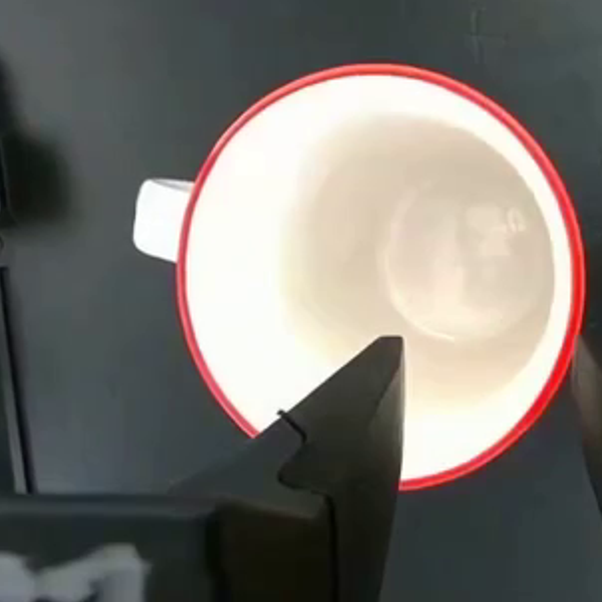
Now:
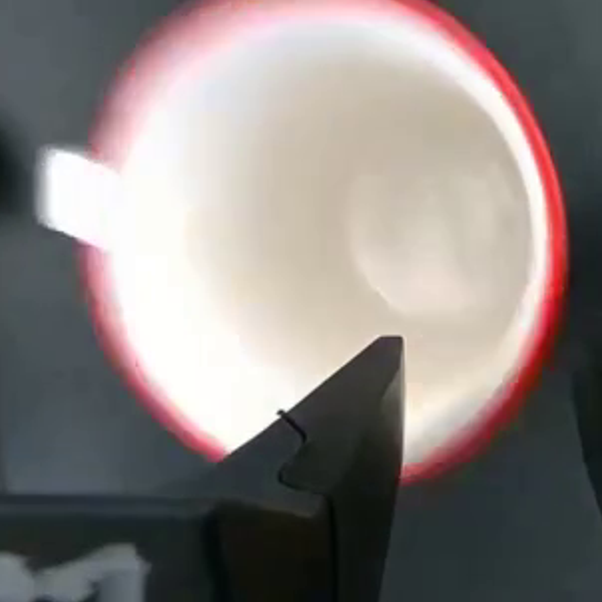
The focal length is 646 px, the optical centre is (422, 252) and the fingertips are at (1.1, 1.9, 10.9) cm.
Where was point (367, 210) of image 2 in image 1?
[406, 248]
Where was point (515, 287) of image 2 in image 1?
[533, 319]
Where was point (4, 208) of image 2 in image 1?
[46, 217]
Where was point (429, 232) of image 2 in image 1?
[458, 263]
